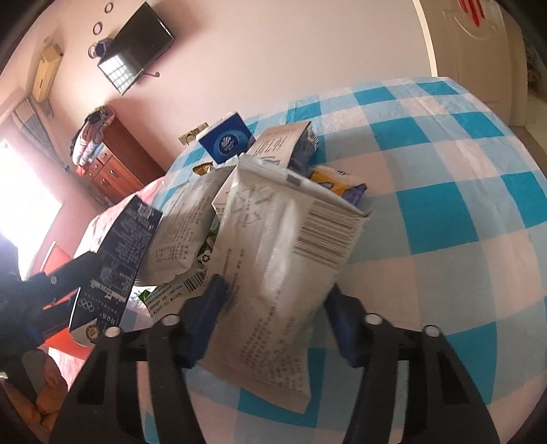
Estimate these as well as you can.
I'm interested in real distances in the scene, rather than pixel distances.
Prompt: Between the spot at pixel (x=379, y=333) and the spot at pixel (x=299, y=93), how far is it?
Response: It's about 140.3 cm.

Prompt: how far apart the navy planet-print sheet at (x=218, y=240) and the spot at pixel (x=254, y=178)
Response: This photo doesn't show any navy planet-print sheet.

